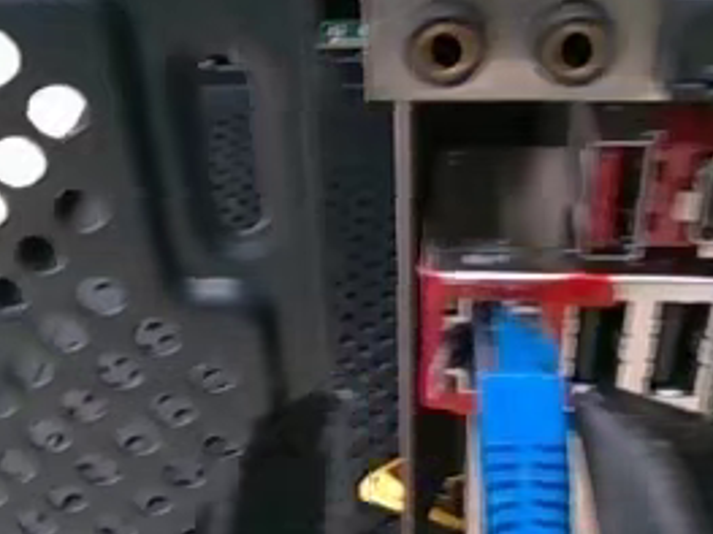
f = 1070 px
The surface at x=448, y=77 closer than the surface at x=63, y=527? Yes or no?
yes
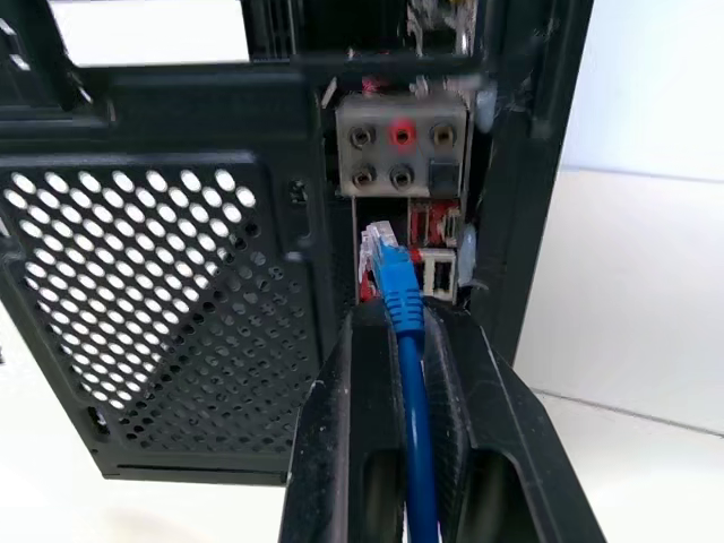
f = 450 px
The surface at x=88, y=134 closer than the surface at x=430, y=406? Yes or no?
no
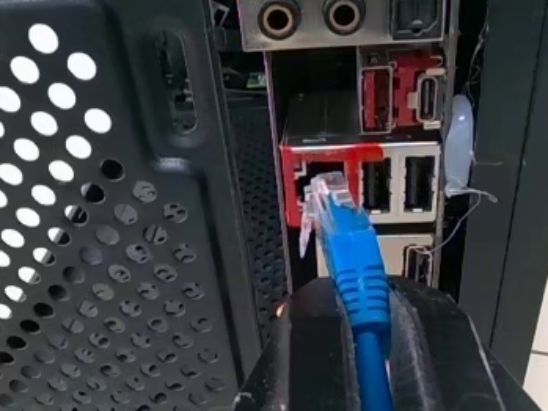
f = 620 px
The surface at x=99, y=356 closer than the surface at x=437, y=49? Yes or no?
no
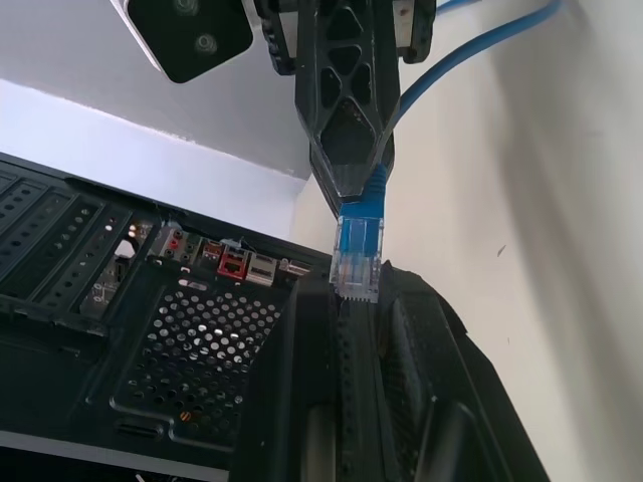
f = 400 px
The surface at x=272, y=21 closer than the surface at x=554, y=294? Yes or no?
yes
